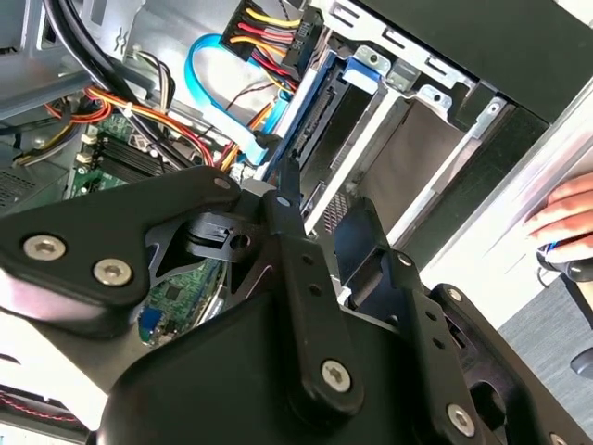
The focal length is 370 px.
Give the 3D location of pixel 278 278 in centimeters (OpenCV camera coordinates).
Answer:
(-0.4, 1.4, 8.7)

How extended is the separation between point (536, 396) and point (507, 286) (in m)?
0.386

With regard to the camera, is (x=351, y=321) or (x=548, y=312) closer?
(x=351, y=321)

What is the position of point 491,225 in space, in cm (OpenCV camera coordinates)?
(20.8, 0.6, 38.6)

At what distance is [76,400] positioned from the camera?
6.2cm

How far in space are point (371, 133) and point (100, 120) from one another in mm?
258

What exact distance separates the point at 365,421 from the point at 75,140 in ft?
1.212

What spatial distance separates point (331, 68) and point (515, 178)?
273 mm

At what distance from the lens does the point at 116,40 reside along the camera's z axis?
0.252 meters

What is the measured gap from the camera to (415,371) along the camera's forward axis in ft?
0.256

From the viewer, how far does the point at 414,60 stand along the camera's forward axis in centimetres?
15.4

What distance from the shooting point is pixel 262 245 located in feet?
0.337

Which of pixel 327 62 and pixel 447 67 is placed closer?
pixel 447 67

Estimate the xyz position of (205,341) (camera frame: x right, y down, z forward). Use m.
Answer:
(-0.017, 0.022, 0.067)

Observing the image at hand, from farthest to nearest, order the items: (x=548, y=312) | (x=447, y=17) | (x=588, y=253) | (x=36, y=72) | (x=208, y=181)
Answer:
(x=548, y=312) → (x=588, y=253) → (x=36, y=72) → (x=447, y=17) → (x=208, y=181)

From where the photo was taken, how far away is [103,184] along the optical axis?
1.170ft

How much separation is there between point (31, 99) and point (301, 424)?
26.2 cm

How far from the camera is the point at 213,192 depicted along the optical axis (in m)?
0.105

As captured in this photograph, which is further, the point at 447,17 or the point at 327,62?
the point at 327,62

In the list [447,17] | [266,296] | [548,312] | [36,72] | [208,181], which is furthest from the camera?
[548,312]

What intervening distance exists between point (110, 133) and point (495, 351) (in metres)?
0.340

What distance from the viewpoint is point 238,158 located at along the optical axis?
0.937ft

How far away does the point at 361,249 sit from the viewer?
0.433ft
